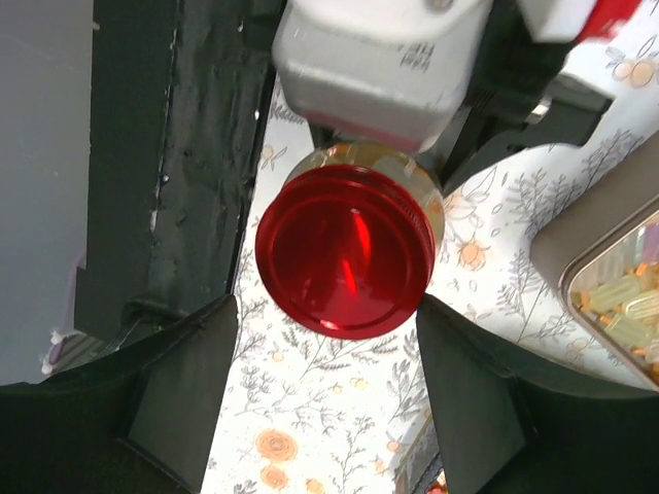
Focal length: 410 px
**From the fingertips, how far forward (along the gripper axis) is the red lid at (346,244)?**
Roughly 0.3 inches

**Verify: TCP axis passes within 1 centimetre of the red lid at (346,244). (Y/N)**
N

